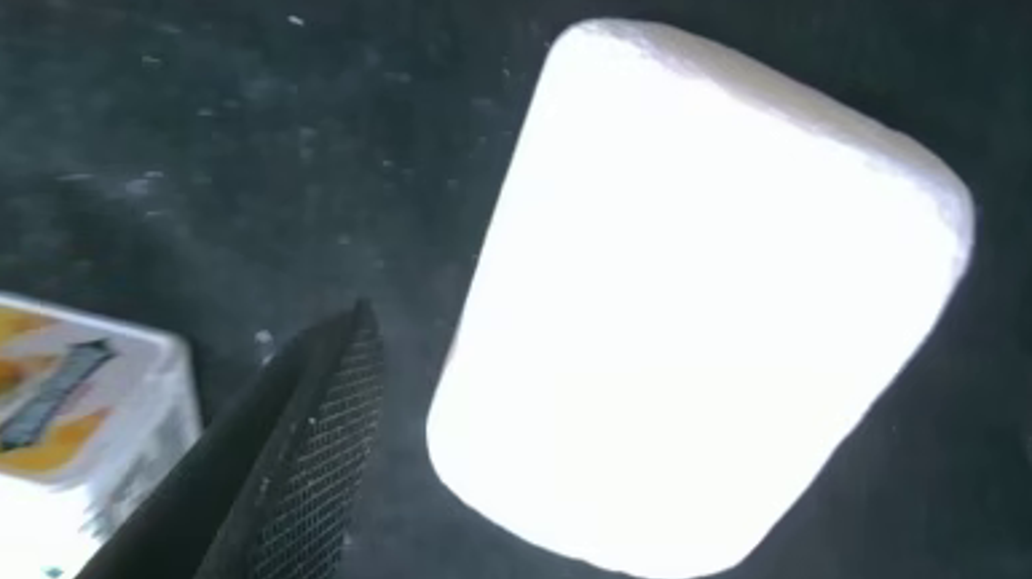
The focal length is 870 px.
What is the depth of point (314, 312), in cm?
15.0
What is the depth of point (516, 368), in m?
0.132
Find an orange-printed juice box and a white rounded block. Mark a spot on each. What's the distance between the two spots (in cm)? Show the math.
Orange-printed juice box: at (1, 438), depth ≈ 13.6 cm
White rounded block: at (695, 304), depth ≈ 11.9 cm
Gap across the image ≈ 11.0 cm
Depth gap = 13.6 − 11.9 = 1.7 cm
Distance = √(gap across the image² + depth gap²) = √(11.0² + 1.7²) = 11.1 cm
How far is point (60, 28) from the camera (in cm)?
12.1
